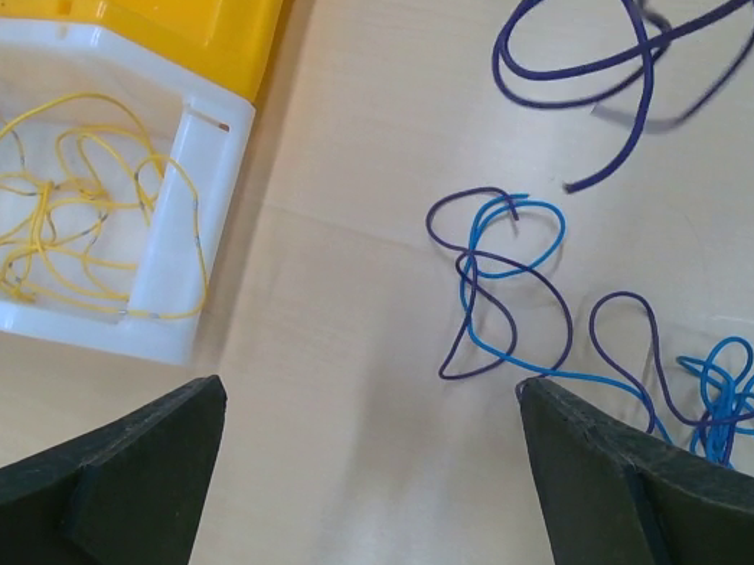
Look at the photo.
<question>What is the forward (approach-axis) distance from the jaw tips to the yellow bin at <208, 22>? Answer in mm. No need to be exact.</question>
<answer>172</answer>
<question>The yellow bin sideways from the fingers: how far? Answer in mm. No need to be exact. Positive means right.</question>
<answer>-73</answer>
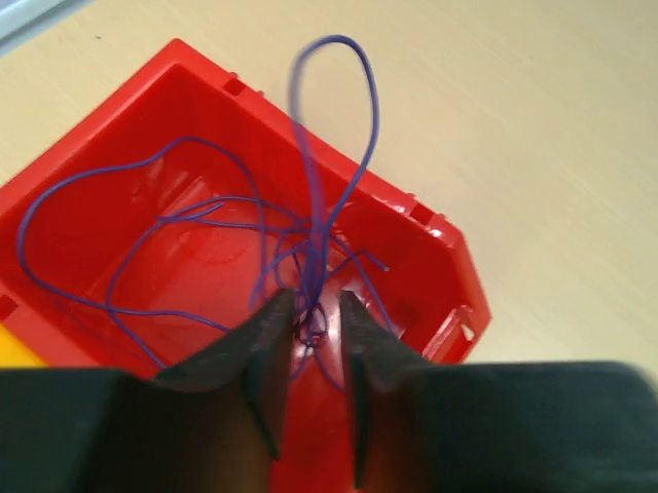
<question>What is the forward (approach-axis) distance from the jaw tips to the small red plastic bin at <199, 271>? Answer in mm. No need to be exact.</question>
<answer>40</answer>
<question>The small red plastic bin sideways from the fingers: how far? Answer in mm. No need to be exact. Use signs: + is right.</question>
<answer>-61</answer>
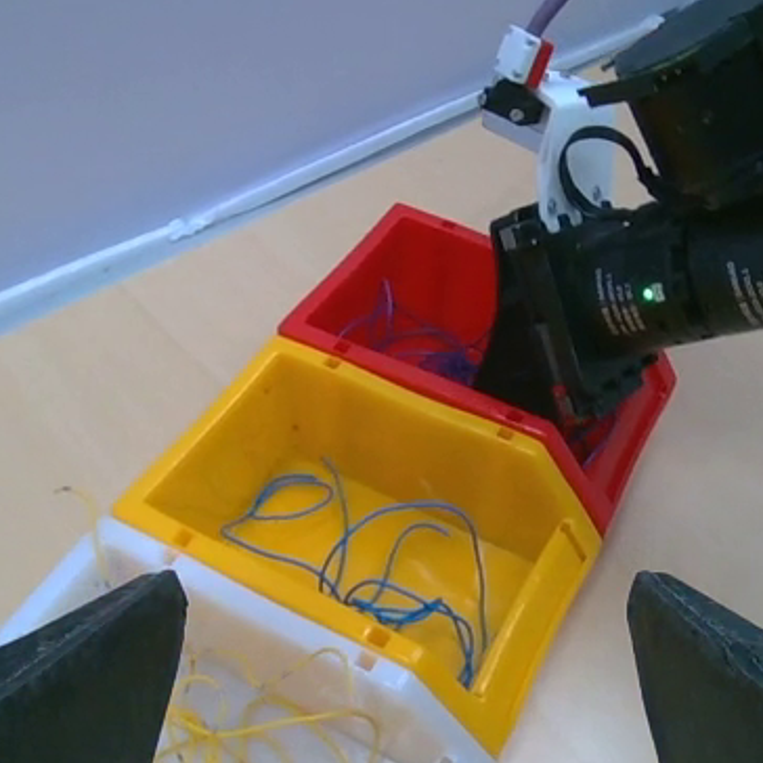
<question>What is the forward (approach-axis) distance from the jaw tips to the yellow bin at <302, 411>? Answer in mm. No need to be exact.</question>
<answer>210</answer>
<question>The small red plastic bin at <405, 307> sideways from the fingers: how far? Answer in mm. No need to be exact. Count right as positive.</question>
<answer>-12</answer>
